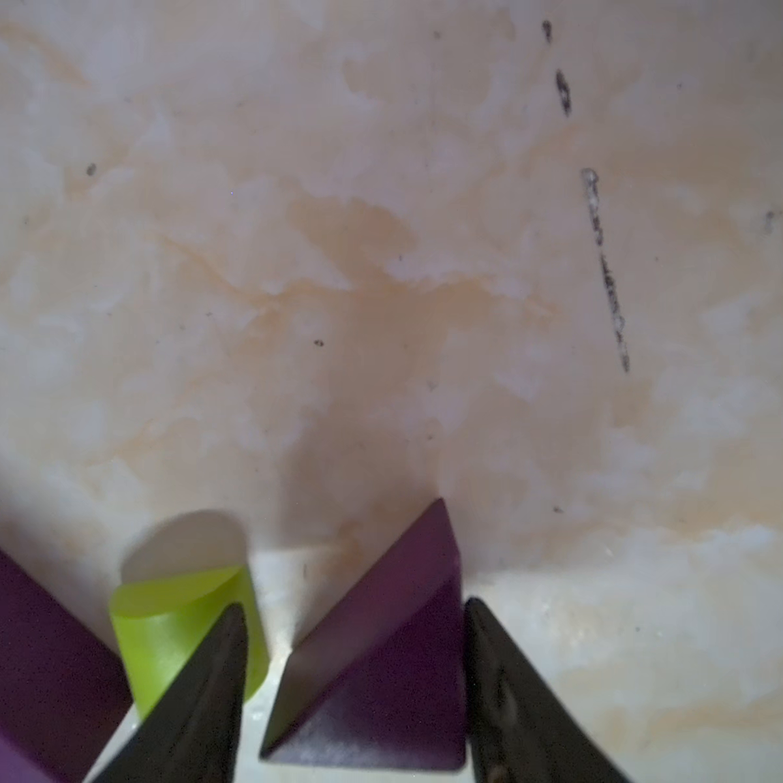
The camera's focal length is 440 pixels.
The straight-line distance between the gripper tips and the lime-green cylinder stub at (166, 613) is 4 cm.
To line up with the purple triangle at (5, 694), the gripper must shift left.
